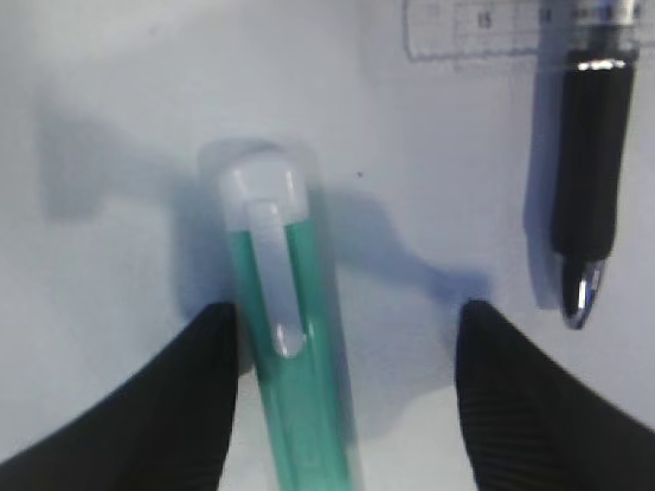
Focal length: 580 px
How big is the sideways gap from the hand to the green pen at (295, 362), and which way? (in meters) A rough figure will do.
0.01 m left
